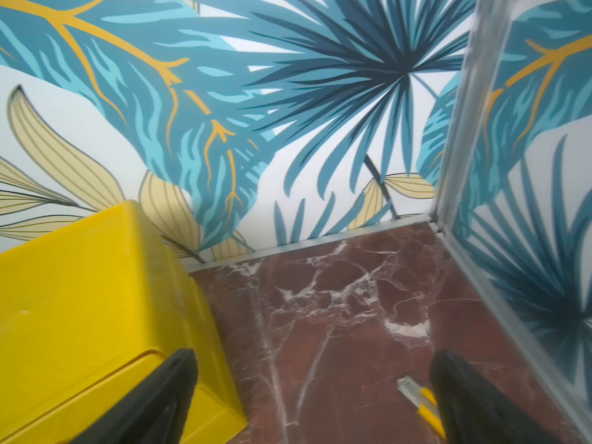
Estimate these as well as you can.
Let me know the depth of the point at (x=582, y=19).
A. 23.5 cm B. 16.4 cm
A. 23.5 cm
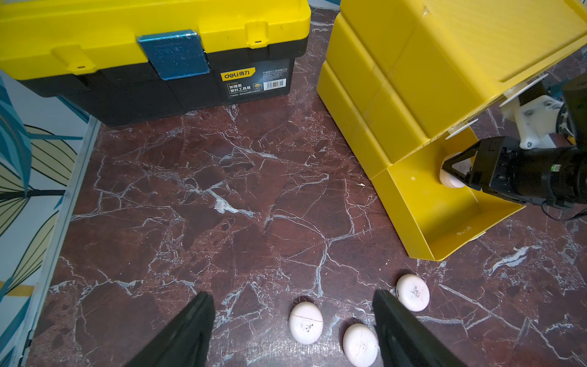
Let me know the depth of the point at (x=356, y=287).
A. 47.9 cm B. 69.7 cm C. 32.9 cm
C. 32.9 cm
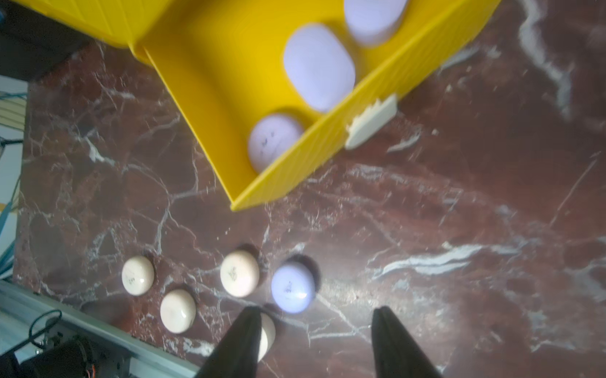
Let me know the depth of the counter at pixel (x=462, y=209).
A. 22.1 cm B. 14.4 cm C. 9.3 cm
A. 22.1 cm
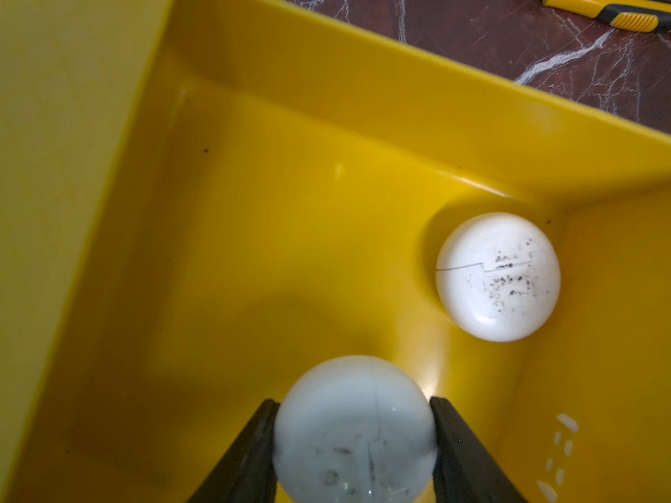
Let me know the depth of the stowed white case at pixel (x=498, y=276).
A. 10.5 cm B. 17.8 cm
A. 10.5 cm
